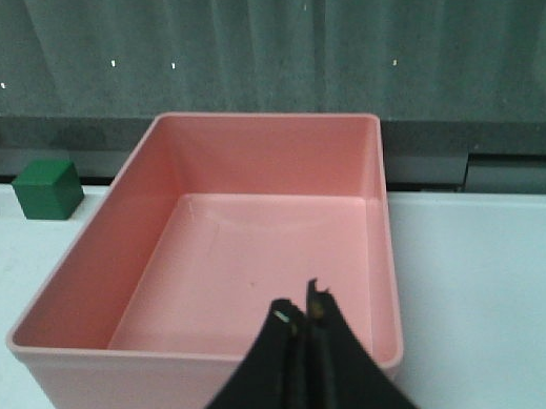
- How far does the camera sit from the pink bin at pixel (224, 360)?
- 11.9 inches.
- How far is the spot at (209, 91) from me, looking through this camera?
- 25.3 inches.
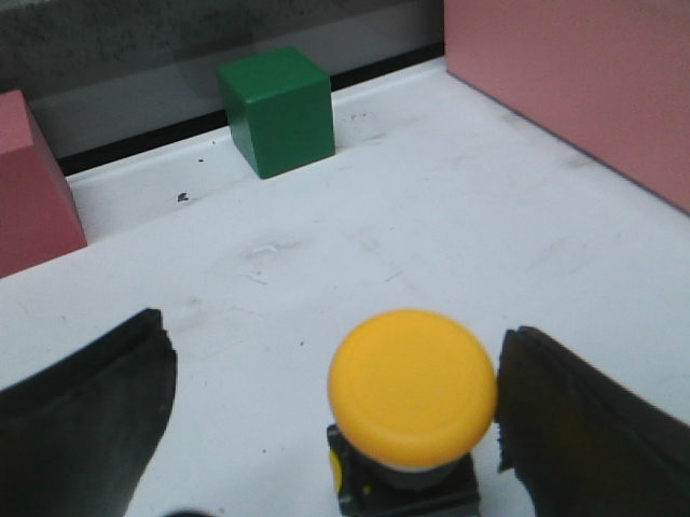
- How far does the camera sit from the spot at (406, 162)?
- 12.2 inches.
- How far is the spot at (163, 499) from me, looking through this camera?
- 6.9 inches.
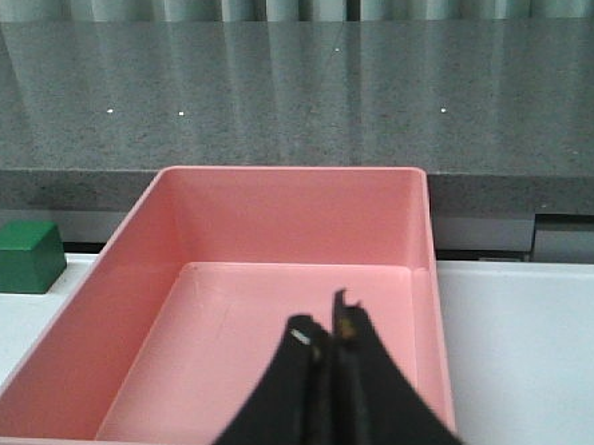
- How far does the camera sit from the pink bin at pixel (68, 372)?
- 16.8 inches.
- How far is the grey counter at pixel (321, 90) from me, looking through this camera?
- 32.3 inches.
